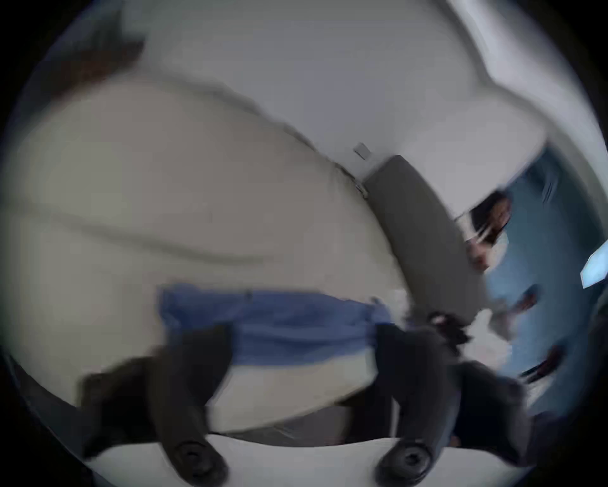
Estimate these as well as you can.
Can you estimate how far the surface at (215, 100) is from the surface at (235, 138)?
36.7 cm
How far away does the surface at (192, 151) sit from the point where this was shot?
37.6 cm
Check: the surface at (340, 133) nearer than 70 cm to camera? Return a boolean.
false
